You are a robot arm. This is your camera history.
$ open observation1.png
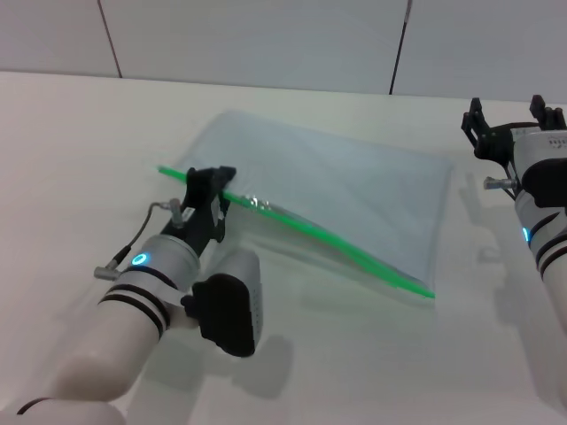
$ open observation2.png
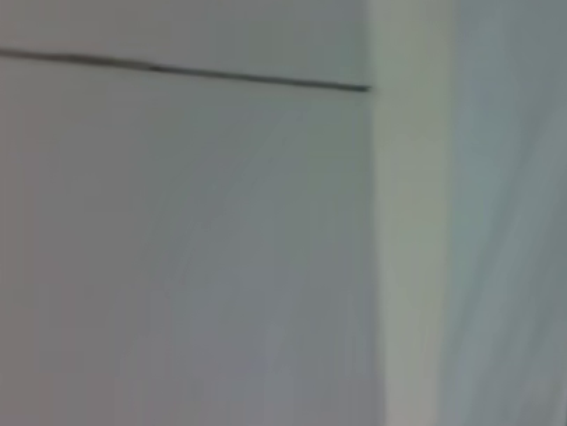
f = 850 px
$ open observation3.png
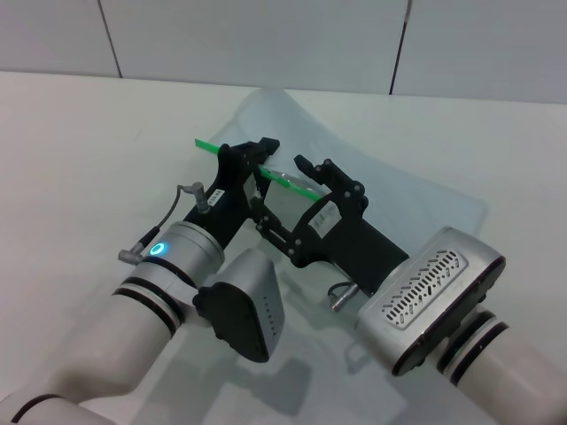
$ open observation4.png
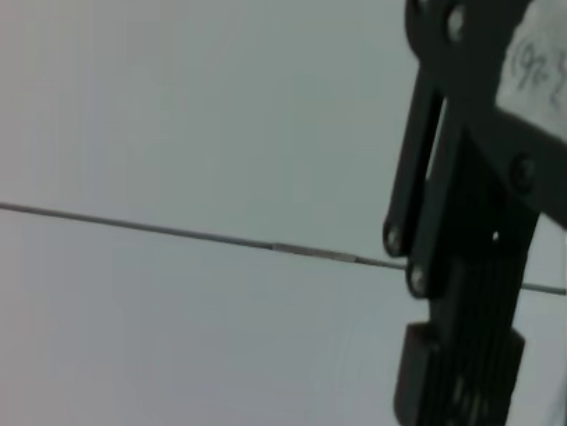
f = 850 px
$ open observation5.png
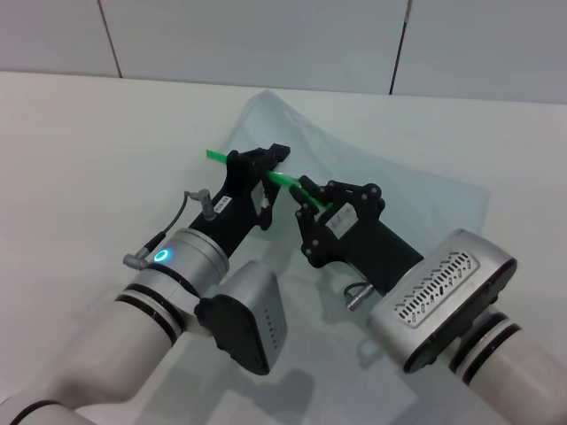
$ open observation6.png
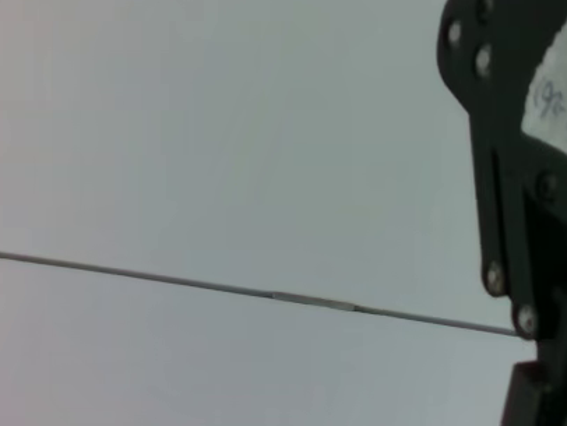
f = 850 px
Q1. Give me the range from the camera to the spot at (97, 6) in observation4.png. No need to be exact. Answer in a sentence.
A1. Relative to the camera, the spot at (97, 6) in observation4.png sits at a depth of 45 cm.

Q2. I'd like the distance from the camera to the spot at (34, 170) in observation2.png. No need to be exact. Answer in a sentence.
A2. The distance between the lens and the spot at (34, 170) in observation2.png is 40 cm.

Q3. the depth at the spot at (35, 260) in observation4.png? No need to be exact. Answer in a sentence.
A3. The distance between the lens and the spot at (35, 260) in observation4.png is 43 cm.

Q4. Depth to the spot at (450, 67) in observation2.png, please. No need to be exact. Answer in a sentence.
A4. The distance from the camera to the spot at (450, 67) in observation2.png is 37 cm.

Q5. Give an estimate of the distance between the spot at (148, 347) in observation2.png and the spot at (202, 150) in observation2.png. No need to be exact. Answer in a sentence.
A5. The direct distance between the spot at (148, 347) in observation2.png and the spot at (202, 150) in observation2.png works out to 10 cm.

